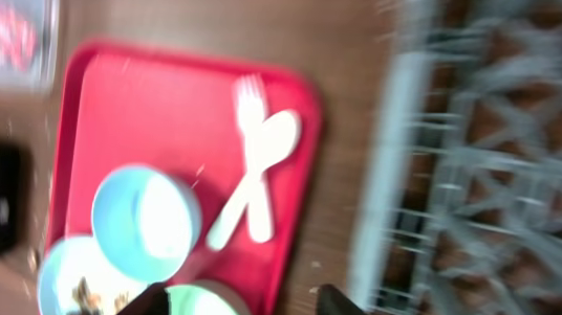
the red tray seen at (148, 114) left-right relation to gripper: left
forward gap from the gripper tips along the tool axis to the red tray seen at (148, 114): 29.6 cm
